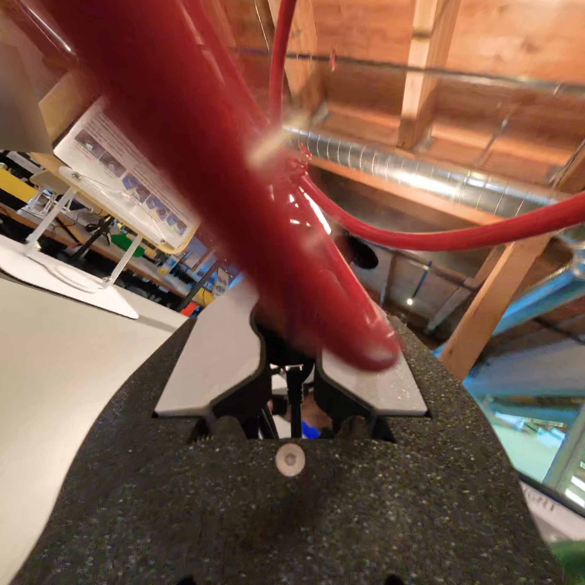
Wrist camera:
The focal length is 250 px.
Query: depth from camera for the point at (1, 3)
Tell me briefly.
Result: The distance from the camera to the point at (1, 3) is 3.64 m.
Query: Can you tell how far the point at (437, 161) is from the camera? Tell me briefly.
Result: The estimated depth of the point at (437, 161) from the camera is 1.89 m.
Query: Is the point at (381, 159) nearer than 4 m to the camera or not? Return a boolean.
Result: true
